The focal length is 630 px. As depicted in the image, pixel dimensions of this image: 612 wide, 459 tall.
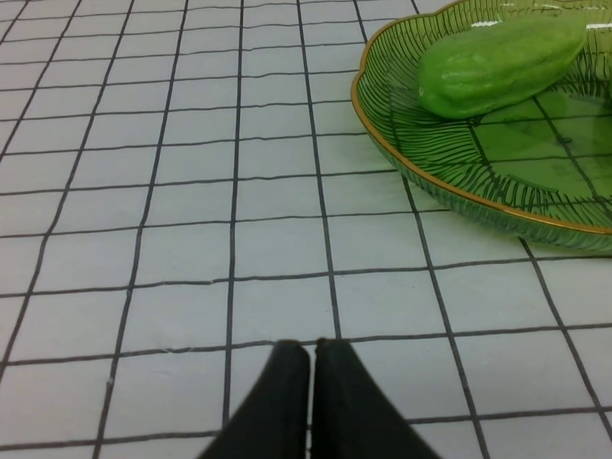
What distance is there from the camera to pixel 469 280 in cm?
29.8

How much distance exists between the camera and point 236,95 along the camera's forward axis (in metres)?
0.428

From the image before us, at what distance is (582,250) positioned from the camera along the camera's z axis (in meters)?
0.308

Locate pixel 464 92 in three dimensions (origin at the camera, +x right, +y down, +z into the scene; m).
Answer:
(0.091, -0.079, 0.367)

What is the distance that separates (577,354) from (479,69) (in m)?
0.174

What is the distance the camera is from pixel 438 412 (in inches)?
9.81

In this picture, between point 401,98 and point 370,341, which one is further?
point 401,98

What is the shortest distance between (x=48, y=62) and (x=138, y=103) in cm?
10.1

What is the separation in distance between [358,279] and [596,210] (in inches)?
5.11

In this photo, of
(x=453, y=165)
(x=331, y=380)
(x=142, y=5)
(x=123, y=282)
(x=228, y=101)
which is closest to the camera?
(x=331, y=380)

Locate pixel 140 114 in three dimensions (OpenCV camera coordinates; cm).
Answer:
(-10.9, -7.6, 41.6)

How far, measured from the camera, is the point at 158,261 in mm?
314

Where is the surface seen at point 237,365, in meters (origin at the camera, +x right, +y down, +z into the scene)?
(-0.029, 0.057, 0.267)

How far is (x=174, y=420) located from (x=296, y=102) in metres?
0.238

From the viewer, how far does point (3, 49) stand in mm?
493

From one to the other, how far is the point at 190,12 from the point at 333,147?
228mm

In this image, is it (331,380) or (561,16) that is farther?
(561,16)

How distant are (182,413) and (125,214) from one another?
13.0 centimetres

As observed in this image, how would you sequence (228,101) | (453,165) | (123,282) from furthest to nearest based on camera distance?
(228,101), (453,165), (123,282)

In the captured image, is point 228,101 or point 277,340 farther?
point 228,101

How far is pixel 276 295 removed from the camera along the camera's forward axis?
29.5 cm

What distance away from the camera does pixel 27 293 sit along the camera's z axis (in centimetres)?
30.0

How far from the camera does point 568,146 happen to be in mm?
369
